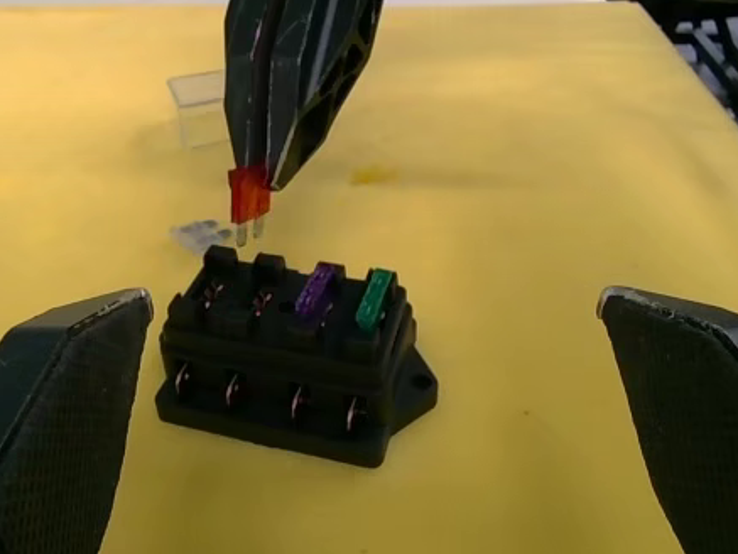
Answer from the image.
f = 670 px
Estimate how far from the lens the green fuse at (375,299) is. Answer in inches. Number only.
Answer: 6.8
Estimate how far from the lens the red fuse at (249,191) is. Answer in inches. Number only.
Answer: 6.1
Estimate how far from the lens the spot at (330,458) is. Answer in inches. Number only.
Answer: 6.9
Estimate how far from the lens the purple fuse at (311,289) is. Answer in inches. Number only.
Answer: 7.0
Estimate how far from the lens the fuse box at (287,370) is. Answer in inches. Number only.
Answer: 6.8
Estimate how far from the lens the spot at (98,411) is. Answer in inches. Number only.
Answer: 3.1
